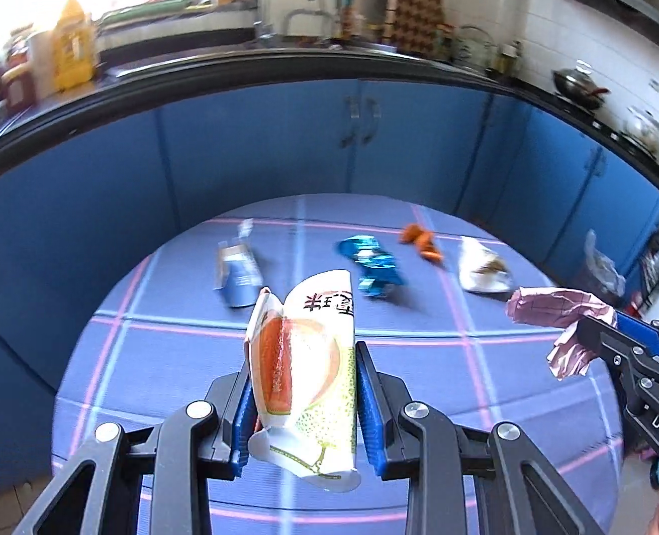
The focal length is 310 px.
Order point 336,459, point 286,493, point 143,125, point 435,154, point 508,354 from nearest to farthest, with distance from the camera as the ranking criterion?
point 336,459 → point 286,493 → point 508,354 → point 143,125 → point 435,154

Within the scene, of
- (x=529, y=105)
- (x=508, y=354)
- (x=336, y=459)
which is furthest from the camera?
(x=529, y=105)

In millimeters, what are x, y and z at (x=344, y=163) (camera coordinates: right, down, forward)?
(33, -214, 613)

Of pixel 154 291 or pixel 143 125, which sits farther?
pixel 143 125

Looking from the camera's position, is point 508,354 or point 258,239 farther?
point 258,239

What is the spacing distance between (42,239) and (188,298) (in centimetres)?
24.6

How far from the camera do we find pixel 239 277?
0.913 ft

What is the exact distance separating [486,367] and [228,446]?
257 millimetres

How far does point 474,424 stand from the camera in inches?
8.22

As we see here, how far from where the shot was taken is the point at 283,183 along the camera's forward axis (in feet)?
1.76

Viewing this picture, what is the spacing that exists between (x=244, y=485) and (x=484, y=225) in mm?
1666

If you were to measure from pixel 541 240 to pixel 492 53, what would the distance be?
3.329ft

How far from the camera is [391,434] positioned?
0.226 feet

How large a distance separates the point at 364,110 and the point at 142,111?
1.351 ft

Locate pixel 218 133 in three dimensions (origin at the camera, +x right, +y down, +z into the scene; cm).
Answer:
(-15.4, -19.2, 39.2)

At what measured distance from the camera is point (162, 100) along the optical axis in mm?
307

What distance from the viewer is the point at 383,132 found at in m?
0.64

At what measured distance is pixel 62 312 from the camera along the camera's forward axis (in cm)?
34.0

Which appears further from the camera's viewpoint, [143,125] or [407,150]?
[407,150]

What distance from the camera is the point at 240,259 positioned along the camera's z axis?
0.28 metres

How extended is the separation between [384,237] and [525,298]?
23.2 cm

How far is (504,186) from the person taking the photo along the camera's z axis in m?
1.33

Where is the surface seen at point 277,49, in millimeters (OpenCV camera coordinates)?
(-82, -378, 435)
